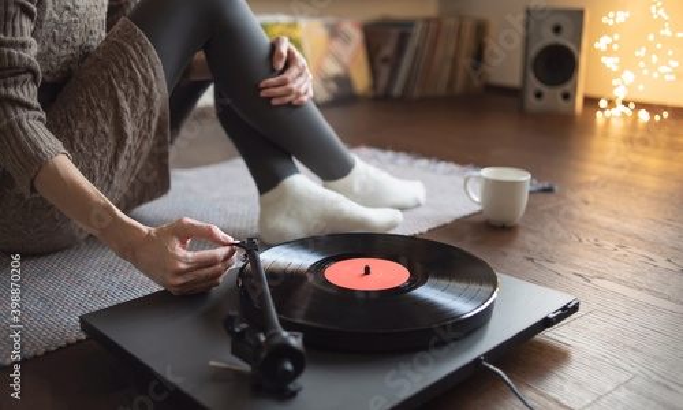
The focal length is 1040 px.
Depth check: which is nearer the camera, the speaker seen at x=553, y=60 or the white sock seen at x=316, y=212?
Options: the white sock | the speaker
the white sock

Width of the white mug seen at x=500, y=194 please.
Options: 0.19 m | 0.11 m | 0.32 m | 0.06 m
0.11 m

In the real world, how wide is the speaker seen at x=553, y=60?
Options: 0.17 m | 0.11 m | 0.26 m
0.17 m

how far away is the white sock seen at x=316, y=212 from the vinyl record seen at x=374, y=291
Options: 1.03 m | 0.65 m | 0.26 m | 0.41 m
0.41 m

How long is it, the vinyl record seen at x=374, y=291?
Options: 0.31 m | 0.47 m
0.31 m

